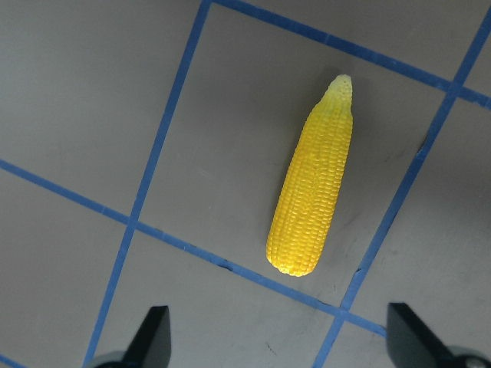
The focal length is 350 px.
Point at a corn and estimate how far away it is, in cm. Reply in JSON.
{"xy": [304, 212], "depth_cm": 30.7}
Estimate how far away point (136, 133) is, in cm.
36.2
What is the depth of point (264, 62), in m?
0.331
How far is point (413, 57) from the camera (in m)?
0.312
